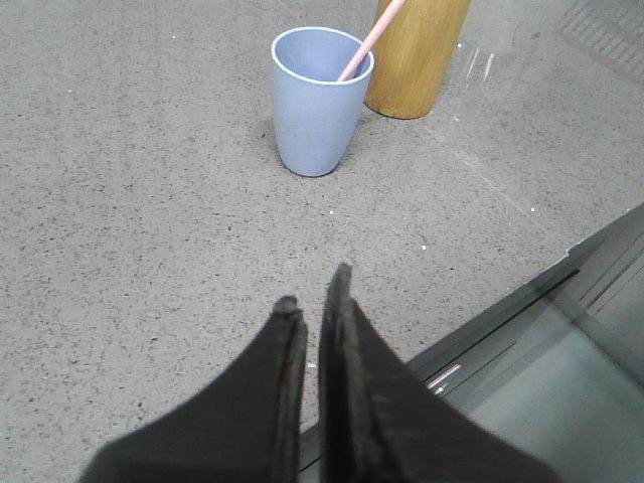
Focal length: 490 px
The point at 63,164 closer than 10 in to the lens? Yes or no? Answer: No
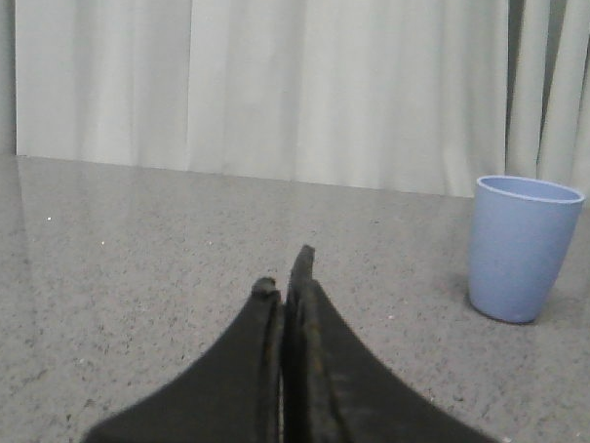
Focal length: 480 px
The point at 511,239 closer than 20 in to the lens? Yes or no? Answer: Yes
